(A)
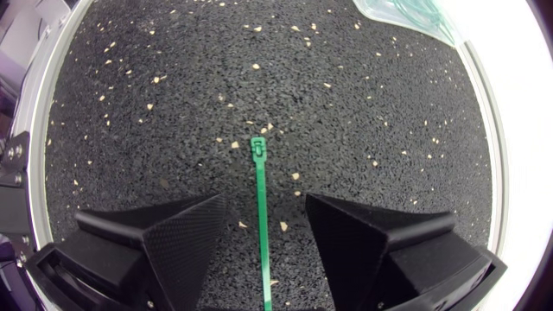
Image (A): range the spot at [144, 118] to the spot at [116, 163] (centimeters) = 4
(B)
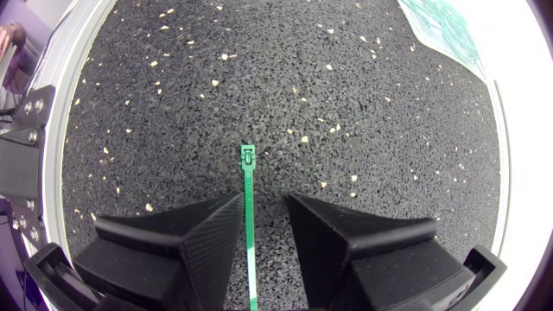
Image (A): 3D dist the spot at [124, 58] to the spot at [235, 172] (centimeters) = 14
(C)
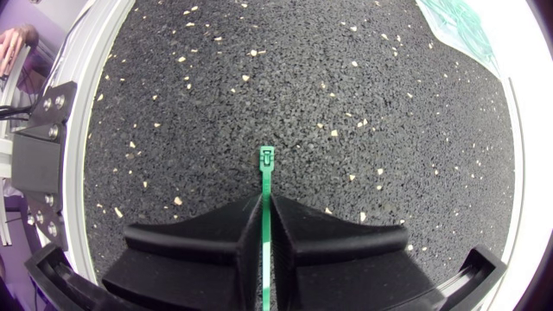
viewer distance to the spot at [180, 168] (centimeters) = 12
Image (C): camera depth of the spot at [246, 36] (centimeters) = 14
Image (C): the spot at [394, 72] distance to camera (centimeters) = 13
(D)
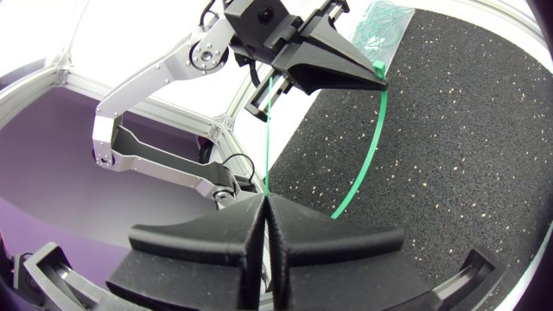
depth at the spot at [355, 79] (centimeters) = 15
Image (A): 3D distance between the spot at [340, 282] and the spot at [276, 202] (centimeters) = 6
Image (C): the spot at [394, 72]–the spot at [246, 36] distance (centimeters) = 12
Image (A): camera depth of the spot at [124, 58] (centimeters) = 13
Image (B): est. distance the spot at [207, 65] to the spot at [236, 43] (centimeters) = 3
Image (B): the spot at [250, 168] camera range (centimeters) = 12
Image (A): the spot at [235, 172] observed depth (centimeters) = 12
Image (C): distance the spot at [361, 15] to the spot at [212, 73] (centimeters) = 15
